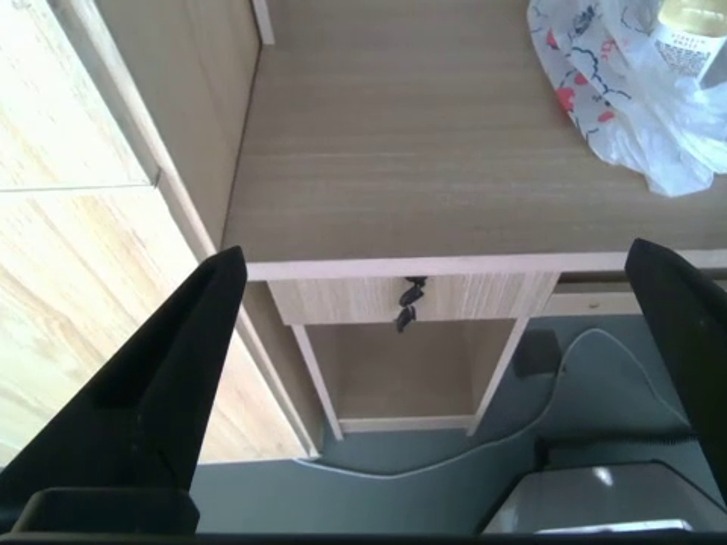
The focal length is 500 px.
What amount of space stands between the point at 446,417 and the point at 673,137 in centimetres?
67.1

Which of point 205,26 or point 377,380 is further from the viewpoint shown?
point 377,380

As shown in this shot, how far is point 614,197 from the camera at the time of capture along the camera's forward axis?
463mm

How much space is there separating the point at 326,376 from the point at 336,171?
39.0cm

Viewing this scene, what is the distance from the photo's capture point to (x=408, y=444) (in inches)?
40.46

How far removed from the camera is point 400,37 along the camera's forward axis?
0.621 meters

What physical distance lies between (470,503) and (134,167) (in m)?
0.889

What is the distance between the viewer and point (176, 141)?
0.358 meters

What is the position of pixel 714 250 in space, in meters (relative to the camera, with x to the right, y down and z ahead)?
(0.302, -0.019, 0.425)

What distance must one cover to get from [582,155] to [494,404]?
0.695 m

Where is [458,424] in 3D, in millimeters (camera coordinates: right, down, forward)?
(188, 307, 1005)

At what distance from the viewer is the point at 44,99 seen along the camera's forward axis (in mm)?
281

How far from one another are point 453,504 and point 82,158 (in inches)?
35.28

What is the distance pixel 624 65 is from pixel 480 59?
19.3 centimetres

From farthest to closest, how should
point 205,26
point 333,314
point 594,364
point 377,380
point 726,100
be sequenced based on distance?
point 594,364 → point 377,380 → point 333,314 → point 205,26 → point 726,100

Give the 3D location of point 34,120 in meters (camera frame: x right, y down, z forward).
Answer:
(-0.185, -0.085, 0.293)

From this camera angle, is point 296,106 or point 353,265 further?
point 296,106

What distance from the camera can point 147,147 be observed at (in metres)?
0.331

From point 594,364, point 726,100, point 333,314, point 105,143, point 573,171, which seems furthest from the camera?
point 594,364

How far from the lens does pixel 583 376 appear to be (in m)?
1.081

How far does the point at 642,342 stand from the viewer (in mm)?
1122

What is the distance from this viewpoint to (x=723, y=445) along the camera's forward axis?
0.089 meters

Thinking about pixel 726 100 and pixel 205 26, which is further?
pixel 205 26
